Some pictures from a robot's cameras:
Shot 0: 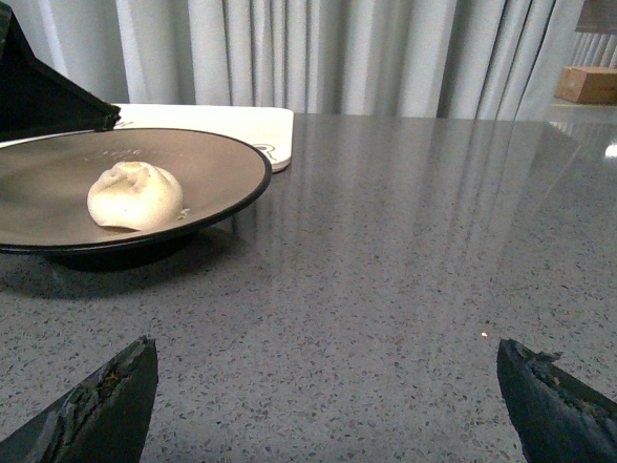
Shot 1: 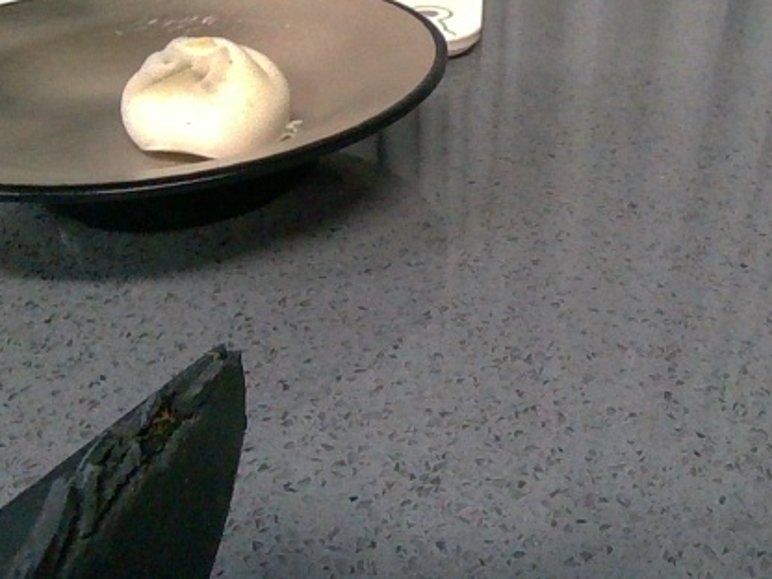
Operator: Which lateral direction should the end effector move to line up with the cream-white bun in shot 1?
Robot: Left.
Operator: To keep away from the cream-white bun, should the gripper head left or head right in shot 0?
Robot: Right.
